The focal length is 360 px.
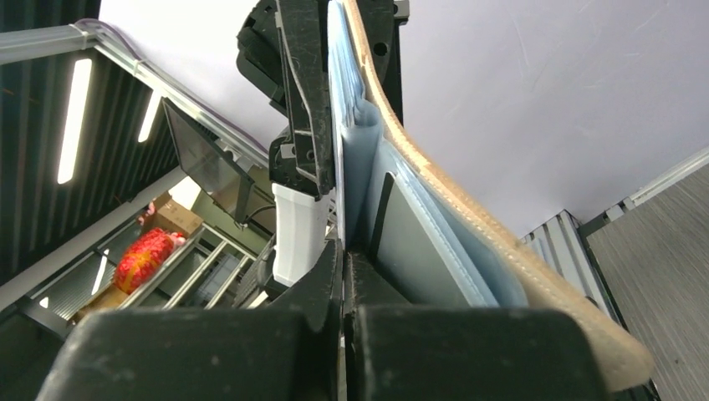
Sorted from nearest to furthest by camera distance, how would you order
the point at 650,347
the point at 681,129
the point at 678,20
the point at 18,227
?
1. the point at 650,347
2. the point at 678,20
3. the point at 681,129
4. the point at 18,227

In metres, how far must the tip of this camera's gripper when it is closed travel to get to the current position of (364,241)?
0.013

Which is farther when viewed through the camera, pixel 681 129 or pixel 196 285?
pixel 196 285

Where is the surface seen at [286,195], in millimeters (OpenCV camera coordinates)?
(-66, -10, 373)

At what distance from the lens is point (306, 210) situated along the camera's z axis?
38.5cm

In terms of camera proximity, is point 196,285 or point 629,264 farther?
point 196,285

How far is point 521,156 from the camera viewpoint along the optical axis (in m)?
0.634

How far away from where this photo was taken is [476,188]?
2.266 feet

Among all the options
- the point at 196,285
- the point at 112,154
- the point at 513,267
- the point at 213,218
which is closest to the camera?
the point at 513,267

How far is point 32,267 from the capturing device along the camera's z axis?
129.94 inches

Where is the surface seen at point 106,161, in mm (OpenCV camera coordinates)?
(-2304, -411, 3392)

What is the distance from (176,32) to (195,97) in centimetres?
12.0

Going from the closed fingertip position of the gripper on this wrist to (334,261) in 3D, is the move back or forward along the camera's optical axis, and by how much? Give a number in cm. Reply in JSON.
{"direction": "back", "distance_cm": 3.3}

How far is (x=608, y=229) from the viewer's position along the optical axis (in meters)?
0.551

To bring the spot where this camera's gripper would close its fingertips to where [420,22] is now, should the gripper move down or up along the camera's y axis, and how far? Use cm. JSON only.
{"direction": "up", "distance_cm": 30.2}

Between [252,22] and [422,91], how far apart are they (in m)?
0.395

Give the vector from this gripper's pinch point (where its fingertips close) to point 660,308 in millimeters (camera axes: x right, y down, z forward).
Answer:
(359, 101, 262)

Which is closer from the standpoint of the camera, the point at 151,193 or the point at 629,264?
the point at 629,264

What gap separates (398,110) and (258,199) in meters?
0.532

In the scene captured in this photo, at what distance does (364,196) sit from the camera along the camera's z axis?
13.3 cm

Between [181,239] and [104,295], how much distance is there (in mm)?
851

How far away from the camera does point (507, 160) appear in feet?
2.115

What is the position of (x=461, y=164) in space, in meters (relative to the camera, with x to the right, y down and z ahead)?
(0.207, -0.076, 0.671)

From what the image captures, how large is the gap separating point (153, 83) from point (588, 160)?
2.676ft

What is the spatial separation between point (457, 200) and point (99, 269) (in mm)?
4507

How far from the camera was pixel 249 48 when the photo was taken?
0.289 meters

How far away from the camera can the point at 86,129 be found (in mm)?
2844
